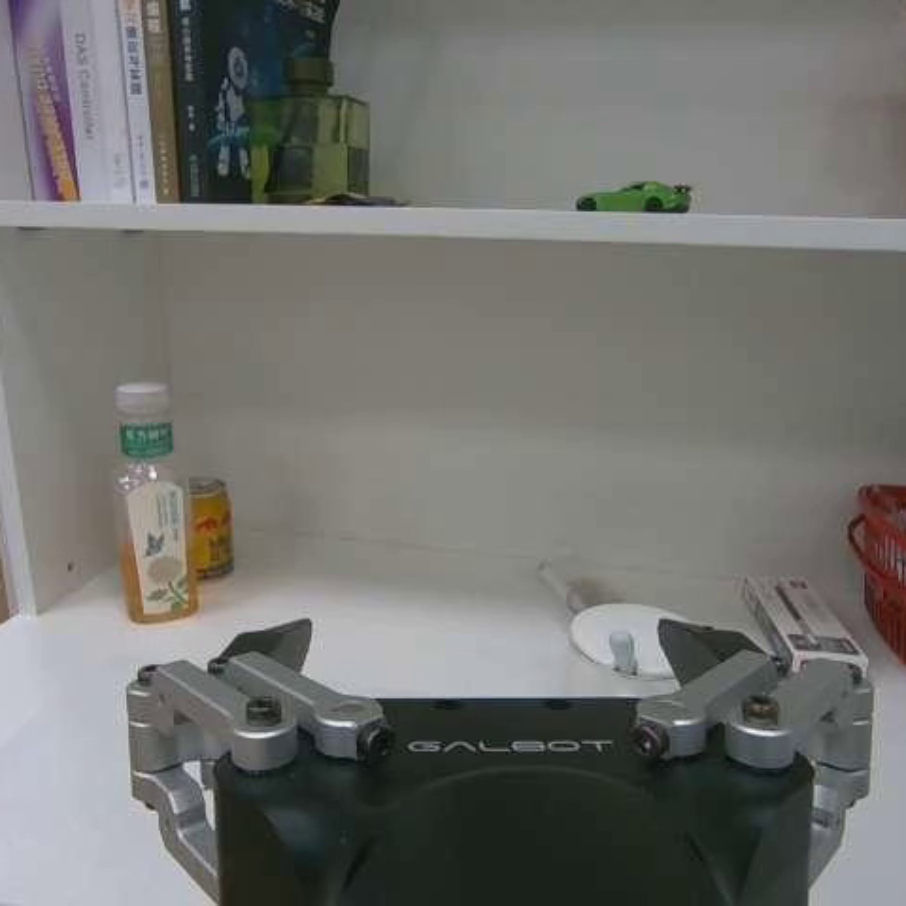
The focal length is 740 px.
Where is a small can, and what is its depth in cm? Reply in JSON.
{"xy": [208, 491], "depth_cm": 70.9}
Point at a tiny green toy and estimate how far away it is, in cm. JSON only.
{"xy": [640, 197], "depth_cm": 52.1}
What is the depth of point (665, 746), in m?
0.131
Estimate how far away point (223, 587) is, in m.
0.711
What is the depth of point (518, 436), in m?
0.765
